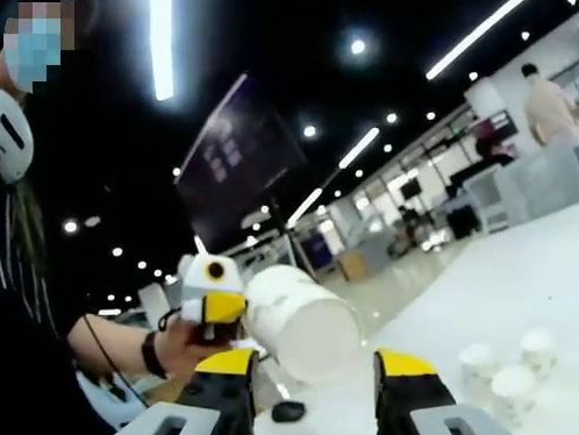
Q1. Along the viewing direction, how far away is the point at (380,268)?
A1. Depth: 17.3ft.

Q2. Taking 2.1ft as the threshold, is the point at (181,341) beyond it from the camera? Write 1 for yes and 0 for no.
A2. 0

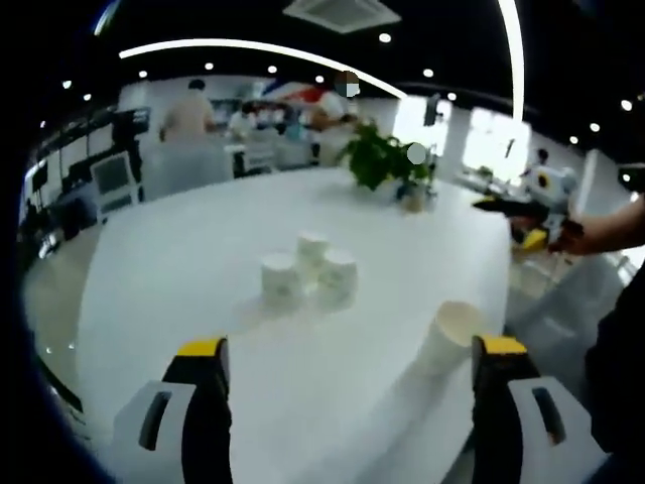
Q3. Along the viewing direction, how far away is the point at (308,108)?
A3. Depth: 15.5ft.

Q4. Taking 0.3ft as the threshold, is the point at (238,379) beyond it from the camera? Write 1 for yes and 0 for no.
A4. 1

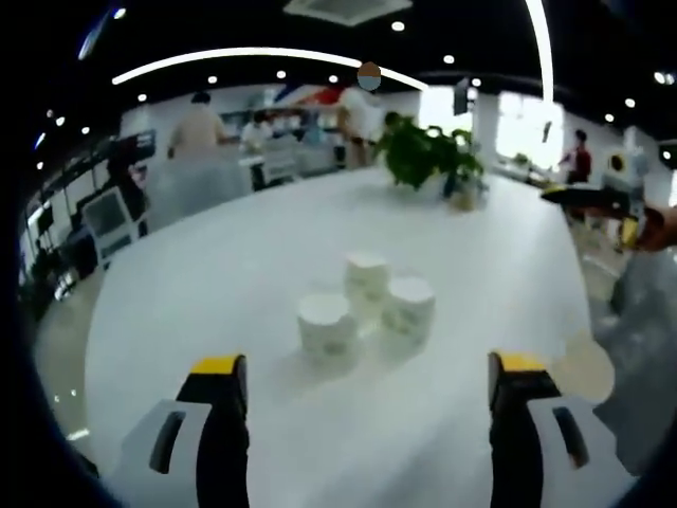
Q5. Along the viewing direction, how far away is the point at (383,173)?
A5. Depth: 4.0ft.

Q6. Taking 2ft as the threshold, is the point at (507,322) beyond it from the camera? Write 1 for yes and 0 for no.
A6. 0

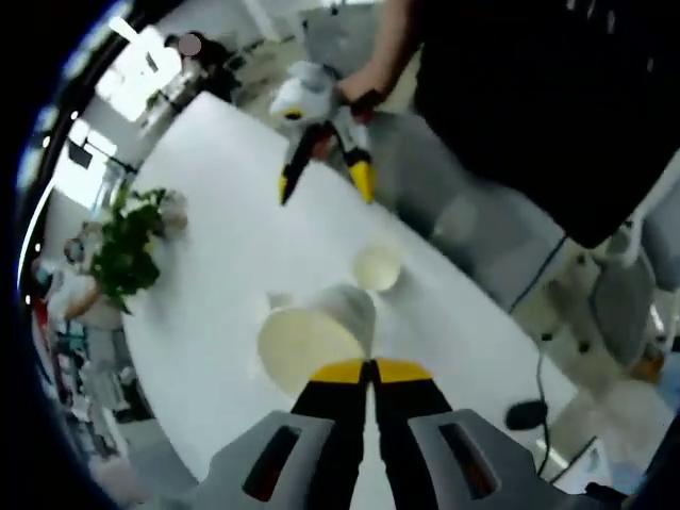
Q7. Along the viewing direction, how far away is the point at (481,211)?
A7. Depth: 0.9ft.

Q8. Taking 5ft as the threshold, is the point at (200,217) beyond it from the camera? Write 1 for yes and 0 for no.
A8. 0

